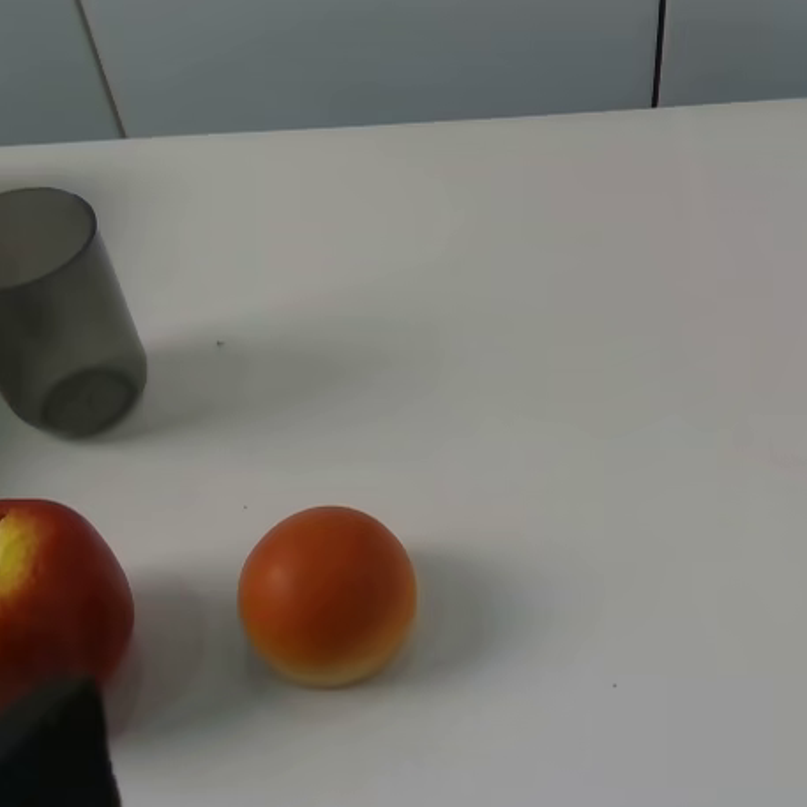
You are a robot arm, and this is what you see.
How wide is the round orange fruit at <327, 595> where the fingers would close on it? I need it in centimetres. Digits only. 6.6
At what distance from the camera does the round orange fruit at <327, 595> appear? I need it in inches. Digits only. 15.3
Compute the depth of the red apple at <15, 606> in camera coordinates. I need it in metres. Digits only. 0.364
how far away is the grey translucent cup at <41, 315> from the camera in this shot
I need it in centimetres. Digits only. 45.5
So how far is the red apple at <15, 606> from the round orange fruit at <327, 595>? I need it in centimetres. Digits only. 10.3
